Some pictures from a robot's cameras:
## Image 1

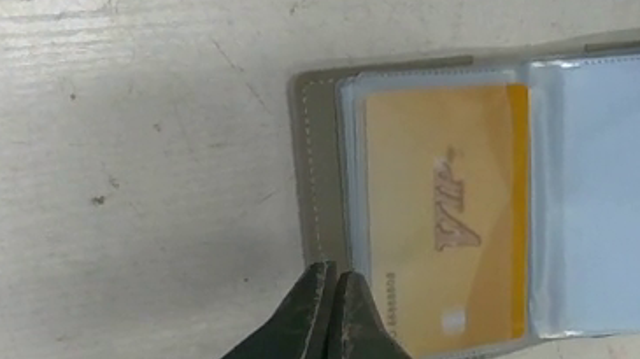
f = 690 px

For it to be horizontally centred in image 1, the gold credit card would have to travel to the left.
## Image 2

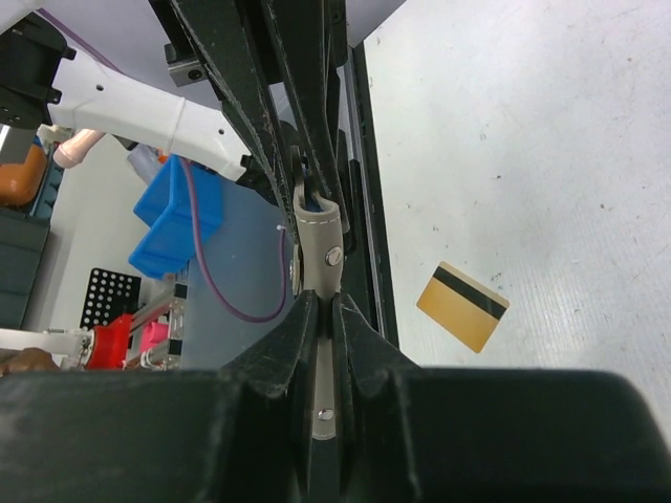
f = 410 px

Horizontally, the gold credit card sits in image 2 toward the right.
